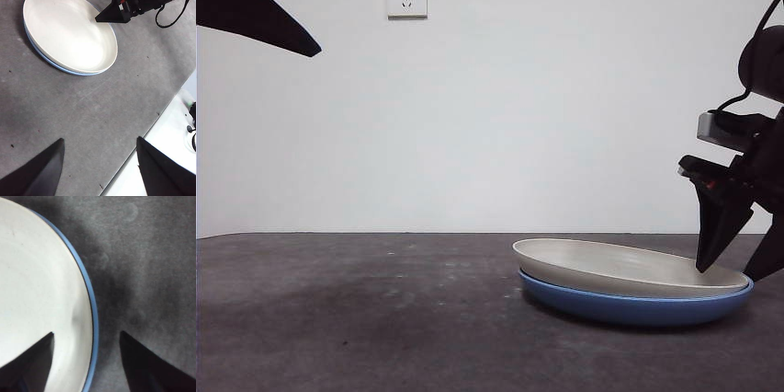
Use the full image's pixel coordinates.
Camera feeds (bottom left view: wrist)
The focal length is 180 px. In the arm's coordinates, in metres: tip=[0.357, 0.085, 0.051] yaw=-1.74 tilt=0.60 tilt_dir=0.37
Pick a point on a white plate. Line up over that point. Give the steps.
White plate: pixel (6, 290)
Spot straight below the gripper: (88, 337)
Error right in the image ≈ -0.081 m
Error up in the image ≈ 0.037 m
Image right, in the arm's axes = (cos(yaw), sin(yaw)) = (cos(-1.74), sin(-1.74)) = (-0.168, -0.986)
Image up, in the arm's axes = (-sin(yaw), cos(yaw)) = (0.986, -0.168)
Move = error right × image right + error up × image up = -0.081 × (-0.168, -0.986) + 0.037 × (0.986, -0.168) = (0.050, 0.074) m
Goal = tip + move = (0.357, 0.085) + (0.050, 0.074) = (0.407, 0.159) m
Length of the move = √(0.050² + 0.074²) = 0.089 m
Lined up before the move (within 0.02 m)? 0.089 ≥ 0.02, so no
